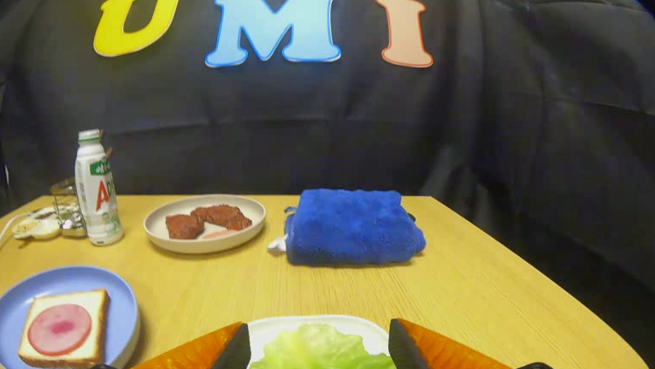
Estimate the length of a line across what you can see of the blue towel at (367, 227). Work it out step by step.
True size ≈ 18.5 cm
Opposite edges: (285, 227), (418, 227)
Size in the image = 418 - 285 = 133 px
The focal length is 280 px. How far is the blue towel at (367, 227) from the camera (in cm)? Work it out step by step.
Distance = focal length × true size / size in the image = 280 × 18.5 / 133 = 38.9 cm
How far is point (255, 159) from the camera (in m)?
0.72
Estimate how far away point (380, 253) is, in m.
0.37
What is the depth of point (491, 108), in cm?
68.4
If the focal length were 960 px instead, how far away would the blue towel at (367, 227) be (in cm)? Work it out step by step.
Distance = focal length × true size / size in the image = 960 × 18.5 / 133 = 133.5 cm
